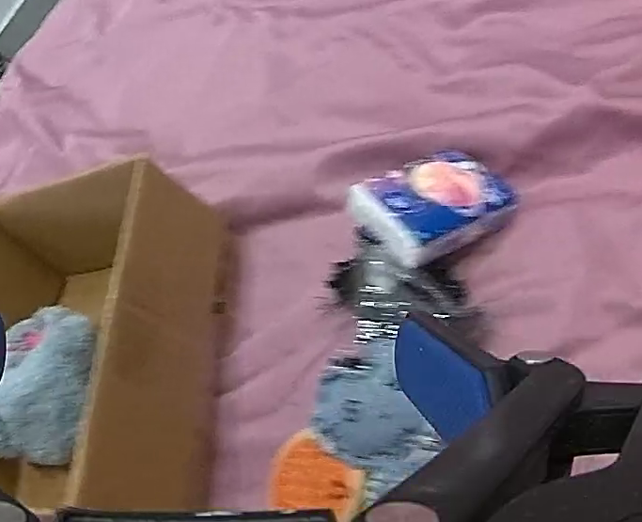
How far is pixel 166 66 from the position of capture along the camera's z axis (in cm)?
53.3

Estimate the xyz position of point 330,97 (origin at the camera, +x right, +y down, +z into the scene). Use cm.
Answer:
(0.7, -10.5, 44.4)

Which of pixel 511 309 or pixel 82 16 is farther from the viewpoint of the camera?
pixel 82 16

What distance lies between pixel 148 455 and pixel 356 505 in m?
0.099

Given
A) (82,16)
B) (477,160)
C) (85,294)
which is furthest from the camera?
(82,16)

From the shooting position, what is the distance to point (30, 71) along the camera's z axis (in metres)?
0.616

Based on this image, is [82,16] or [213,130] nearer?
[213,130]

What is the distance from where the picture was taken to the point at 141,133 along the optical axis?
0.514 m

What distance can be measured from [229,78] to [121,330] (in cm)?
24.8

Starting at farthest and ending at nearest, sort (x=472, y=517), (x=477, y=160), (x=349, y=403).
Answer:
(x=477, y=160)
(x=349, y=403)
(x=472, y=517)

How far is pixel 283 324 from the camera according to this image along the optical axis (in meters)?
0.387

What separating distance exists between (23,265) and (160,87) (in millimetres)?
179

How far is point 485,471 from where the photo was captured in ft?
0.237

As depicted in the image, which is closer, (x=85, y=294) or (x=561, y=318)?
(x=561, y=318)

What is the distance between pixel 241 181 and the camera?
433 mm

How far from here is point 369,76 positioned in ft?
1.432

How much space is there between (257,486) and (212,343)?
3.27 inches

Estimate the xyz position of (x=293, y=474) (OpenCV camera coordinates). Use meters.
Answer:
(-0.010, 0.099, 0.316)

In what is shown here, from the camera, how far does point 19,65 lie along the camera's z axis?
629 millimetres

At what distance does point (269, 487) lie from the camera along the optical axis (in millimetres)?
346

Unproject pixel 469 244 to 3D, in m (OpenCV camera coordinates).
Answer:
(0.076, -0.007, 0.355)

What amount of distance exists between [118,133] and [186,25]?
0.106 metres

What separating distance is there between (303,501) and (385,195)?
0.148 meters
